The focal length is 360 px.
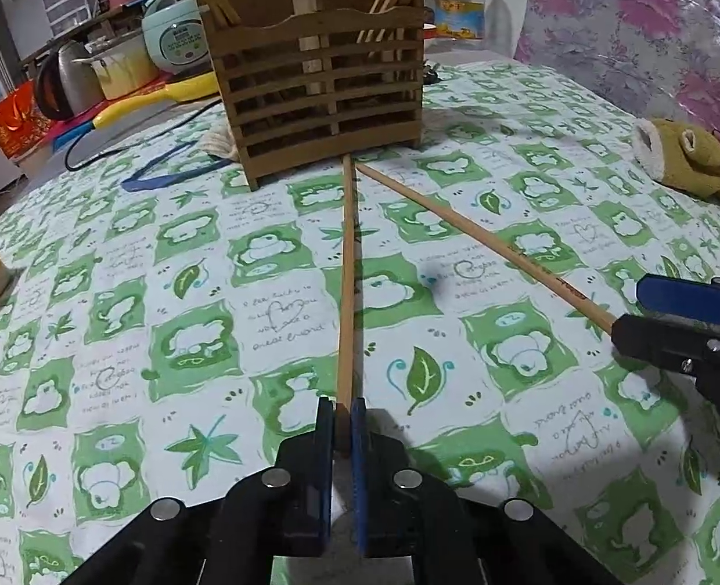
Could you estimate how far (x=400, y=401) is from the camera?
13.0 centimetres

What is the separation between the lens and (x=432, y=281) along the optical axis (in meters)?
0.171

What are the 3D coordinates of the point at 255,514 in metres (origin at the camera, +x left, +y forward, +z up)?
(0.022, 0.064, -0.047)

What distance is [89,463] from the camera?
0.357ft

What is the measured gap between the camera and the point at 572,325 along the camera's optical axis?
149mm

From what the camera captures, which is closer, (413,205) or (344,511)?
(344,511)

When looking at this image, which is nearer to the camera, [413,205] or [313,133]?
[413,205]

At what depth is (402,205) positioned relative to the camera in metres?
0.214

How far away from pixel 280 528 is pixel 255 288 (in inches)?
4.95

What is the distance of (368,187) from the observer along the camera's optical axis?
0.230 metres

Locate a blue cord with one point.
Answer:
(166, 177)

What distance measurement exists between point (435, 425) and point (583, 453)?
63 millimetres

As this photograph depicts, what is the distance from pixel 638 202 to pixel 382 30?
0.232m

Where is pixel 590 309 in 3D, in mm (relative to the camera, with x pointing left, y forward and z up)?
(-116, 153, -6)

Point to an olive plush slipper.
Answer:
[695,162]

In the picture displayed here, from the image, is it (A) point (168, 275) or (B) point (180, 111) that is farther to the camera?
(B) point (180, 111)

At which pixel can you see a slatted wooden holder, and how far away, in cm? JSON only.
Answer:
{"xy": [323, 81], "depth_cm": 20.8}

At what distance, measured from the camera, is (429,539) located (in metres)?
0.059

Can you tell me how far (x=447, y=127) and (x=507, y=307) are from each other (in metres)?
0.204

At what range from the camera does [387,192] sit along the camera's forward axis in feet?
0.736
